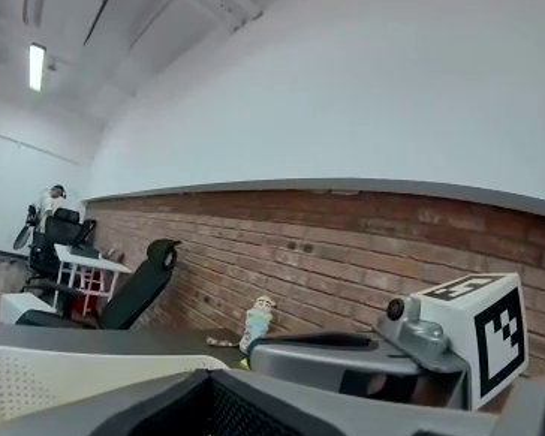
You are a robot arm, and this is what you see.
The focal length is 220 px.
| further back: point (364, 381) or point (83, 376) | point (83, 376) |
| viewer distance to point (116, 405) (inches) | 2.0 |
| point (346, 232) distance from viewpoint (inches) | 33.8 |
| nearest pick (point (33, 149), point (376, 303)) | point (376, 303) |
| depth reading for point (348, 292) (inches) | 30.8 |
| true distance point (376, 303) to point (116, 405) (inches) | 31.9 |
